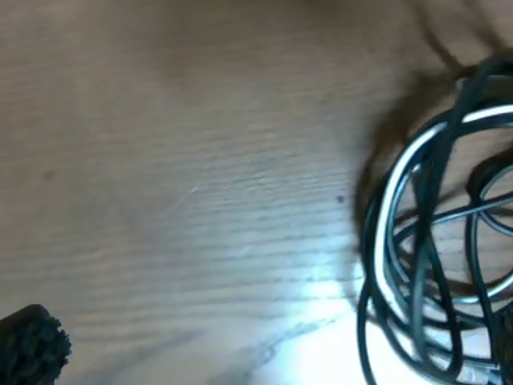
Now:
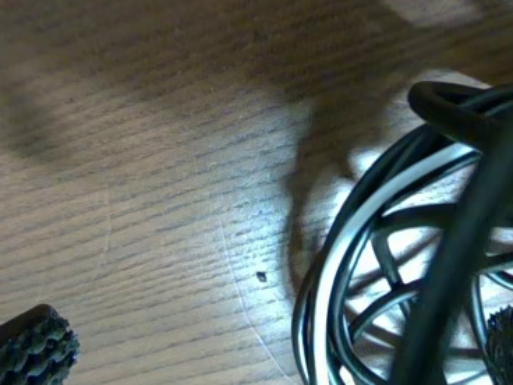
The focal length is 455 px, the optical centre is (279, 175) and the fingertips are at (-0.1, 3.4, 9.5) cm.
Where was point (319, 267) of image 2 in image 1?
[381, 186]
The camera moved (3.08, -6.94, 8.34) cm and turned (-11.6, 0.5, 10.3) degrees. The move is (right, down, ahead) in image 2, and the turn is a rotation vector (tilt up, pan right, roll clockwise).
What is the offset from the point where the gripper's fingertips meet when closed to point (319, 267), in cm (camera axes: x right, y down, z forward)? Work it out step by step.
In image 1: (381, 186)
Lens distortion: small
With the camera's turn undone = (381, 186) rotated by (11.6, -0.5, -10.3) degrees = (371, 75)
Disparity in y = 75 - 267 = -192 px
Pixels from centre = 75 - 175 = -100 px
Depth = (focal length * move down - pixels from centre * move ahead) / disparity = (455 * (-6.94) - (-100) * 8.34) / (-192) = (-3157.7 - (-834)) / (-192) = -2323.7 / (-192) = 12.1 cm
Right of the camera = (x - centre x) * depth / focal length = (319 - 279) * 12.1 / 455 = 1.1 cm
Down from the camera = (y - centre y) * depth / focal length = (267 - 175) * 12.1 / 455 = 2.4 cm
From the fingertips = (right, down, depth) - fingertips = (1.1, 2.4, 12.1) - (-0.1, 3.4, 9.5) = (1.2, -1.0, 2.6) cm
Would closing now pinch that exact spot? no
